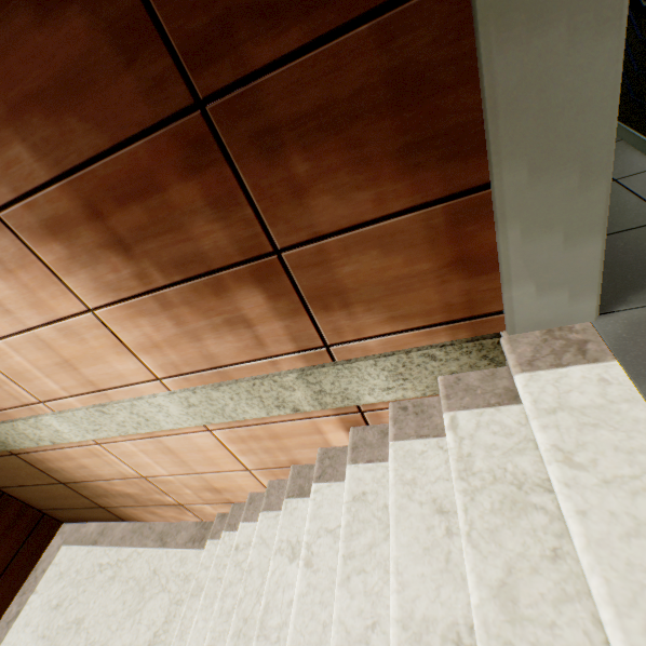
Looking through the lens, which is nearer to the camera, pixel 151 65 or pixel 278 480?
pixel 151 65

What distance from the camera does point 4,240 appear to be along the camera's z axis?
56.0 inches

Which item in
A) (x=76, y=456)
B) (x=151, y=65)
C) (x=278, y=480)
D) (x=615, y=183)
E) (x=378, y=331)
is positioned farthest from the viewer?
(x=76, y=456)

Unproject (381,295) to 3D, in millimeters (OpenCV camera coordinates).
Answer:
(229, -107, 1344)

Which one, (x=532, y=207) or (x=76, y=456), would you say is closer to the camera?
(x=532, y=207)

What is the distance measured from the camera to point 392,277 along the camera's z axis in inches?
50.6

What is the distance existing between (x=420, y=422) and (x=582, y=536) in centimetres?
80

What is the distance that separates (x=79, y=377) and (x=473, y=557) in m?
2.13

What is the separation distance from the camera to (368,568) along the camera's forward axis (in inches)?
55.1

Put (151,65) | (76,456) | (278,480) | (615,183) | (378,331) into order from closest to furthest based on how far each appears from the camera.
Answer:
(151,65)
(378,331)
(615,183)
(278,480)
(76,456)

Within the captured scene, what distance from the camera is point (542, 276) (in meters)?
1.17

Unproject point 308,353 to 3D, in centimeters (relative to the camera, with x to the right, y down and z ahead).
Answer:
(-7, 14, 161)

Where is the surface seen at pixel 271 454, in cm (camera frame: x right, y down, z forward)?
(-34, 86, 228)

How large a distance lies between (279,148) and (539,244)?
34.3 inches

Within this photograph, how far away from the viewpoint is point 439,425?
5.13ft

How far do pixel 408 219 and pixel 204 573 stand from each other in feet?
10.0

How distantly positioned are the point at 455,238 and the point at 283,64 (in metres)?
0.72

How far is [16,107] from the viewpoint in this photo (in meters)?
1.08

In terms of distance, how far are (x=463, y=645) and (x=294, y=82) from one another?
5.47 ft

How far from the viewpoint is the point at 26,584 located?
138 inches

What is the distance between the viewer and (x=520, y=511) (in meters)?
1.05

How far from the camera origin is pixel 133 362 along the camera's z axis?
184cm
